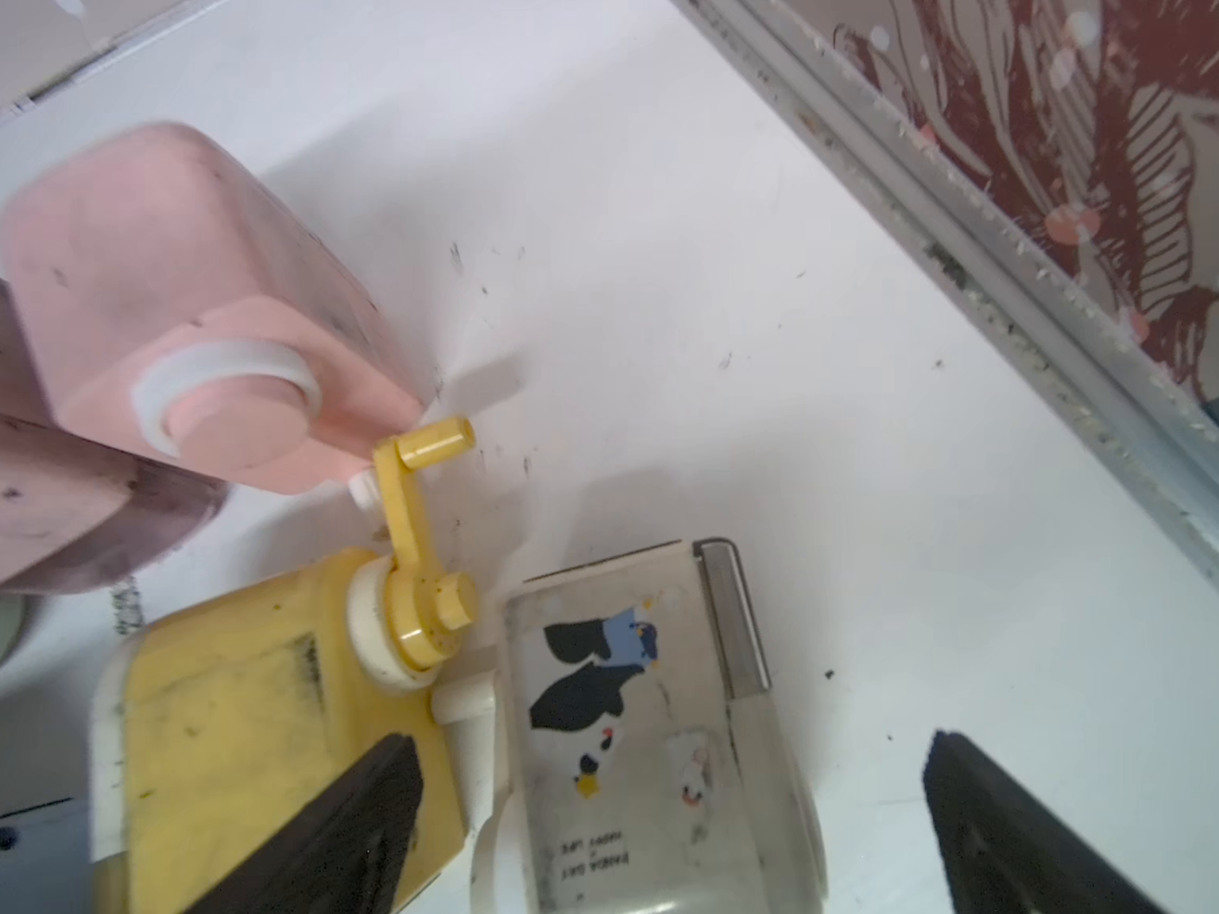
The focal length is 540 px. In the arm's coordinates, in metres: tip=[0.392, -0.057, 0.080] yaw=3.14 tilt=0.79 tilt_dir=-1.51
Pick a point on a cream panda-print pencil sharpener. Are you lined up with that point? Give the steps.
Cream panda-print pencil sharpener: at (649, 831)
Going straight down, the gripper lands at: (684, 740)
Gap right in the picture ≈ -0.008 m
Gap up in the picture ≈ -0.017 m
Picture right, in the arm's axes = (cos(yaw), sin(yaw)) = (cos(3.14), sin(3.14)) = (-1.000, 0.002)
Picture up, in the arm's axes = (-sin(yaw), cos(yaw)) = (-0.002, -1.000)
Move = gap right × picture right + gap up × picture up = -0.008 × (-1.000, 0.002) + (-0.017) × (-0.002, -1.000) = (0.008, 0.017) m
Goal = tip + move = (0.392, -0.057) + (0.008, 0.017) = (0.400, -0.040) m
Length of the move = √(0.008² + 0.017²) = 0.019 m
Lined up (within 0.02 m)? 0.019 < 0.02, so yes
